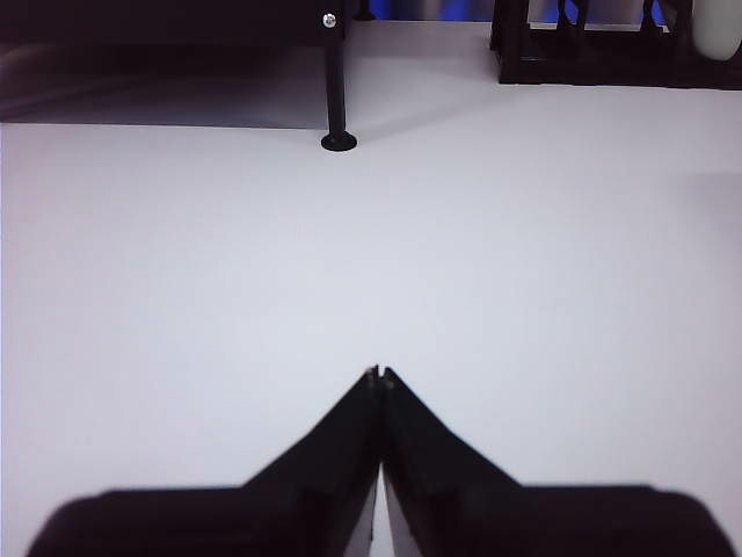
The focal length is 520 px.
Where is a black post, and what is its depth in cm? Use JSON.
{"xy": [339, 139], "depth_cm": 42.4}
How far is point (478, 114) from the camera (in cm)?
47.8
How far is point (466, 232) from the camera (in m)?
0.340
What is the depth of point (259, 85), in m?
0.529
